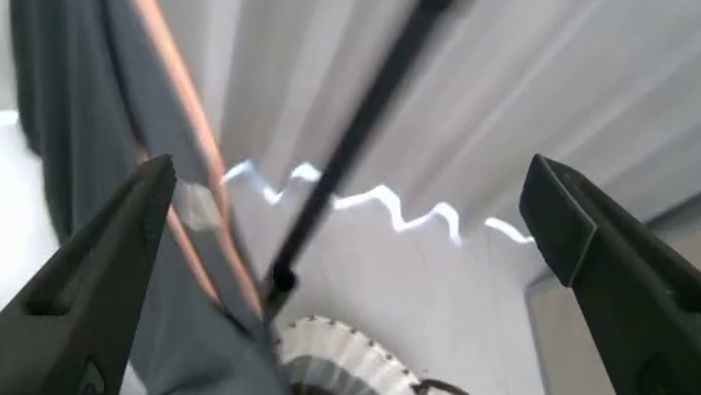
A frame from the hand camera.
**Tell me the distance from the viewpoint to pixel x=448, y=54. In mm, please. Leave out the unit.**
989

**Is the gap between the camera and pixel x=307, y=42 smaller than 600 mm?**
no

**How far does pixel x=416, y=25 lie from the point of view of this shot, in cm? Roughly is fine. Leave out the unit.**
23

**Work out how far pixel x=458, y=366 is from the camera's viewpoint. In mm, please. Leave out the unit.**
1322

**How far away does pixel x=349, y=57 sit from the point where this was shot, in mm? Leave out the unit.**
988

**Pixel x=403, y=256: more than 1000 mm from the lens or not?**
yes

